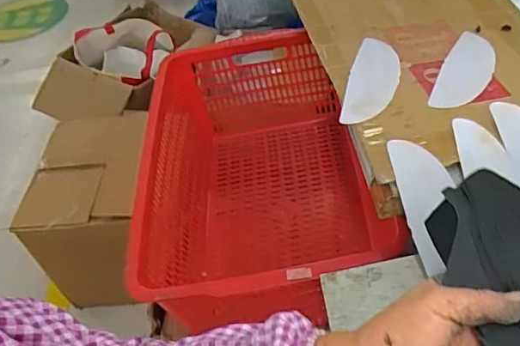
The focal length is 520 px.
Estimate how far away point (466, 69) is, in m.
0.705
